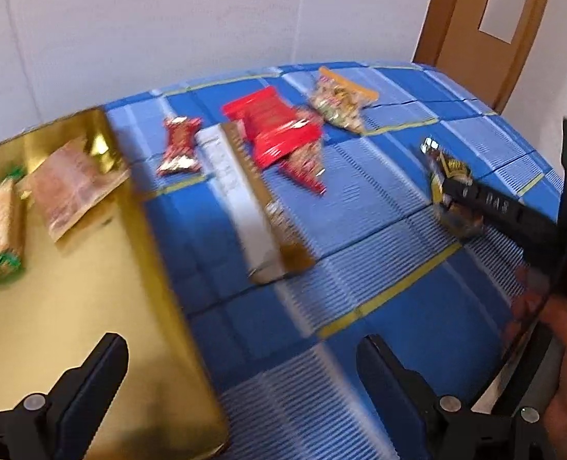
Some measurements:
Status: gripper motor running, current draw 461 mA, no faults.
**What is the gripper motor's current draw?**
The gripper motor is drawing 461 mA.

**what is distance of the small red sweet at (179, 145) to the camera
Measure in meters.**
0.259 meters.

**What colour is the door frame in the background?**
The door frame is brown.

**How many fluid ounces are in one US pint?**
There are 16 US fluid ounces in one US pint.

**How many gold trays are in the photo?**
One

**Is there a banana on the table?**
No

